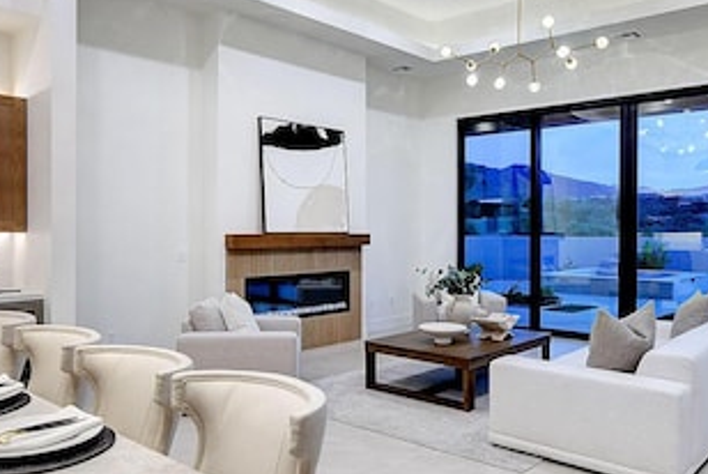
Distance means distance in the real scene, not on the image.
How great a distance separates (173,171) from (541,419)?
157 inches

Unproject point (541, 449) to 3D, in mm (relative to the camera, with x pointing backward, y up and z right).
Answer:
(-3611, -1185, 1048)

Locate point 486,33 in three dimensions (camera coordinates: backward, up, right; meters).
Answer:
(-7.45, 2.34, 1.53)

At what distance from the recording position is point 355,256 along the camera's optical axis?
7.42 metres

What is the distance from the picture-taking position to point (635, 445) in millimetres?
3228

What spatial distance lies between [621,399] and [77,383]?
2.53 metres

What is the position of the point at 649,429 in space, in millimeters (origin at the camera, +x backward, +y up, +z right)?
(-3171, -944, 1455)

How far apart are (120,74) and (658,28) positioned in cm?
505

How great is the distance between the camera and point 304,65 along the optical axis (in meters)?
6.80

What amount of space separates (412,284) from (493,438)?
4.89 m

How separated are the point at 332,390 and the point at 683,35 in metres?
4.94

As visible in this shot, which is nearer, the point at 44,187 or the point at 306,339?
the point at 44,187

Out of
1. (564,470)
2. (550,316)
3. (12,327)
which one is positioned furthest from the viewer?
(550,316)

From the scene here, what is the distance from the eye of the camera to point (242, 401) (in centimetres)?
165

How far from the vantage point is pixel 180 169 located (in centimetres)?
611

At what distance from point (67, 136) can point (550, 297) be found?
5.56 metres

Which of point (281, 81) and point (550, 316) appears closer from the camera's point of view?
point (281, 81)

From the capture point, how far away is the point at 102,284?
549 centimetres

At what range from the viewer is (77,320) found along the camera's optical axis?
5.08m

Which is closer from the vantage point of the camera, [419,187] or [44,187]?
[44,187]

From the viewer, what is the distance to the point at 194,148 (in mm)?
6199

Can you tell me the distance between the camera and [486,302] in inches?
240

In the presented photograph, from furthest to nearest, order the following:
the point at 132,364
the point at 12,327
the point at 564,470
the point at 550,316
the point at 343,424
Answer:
the point at 550,316, the point at 343,424, the point at 564,470, the point at 12,327, the point at 132,364
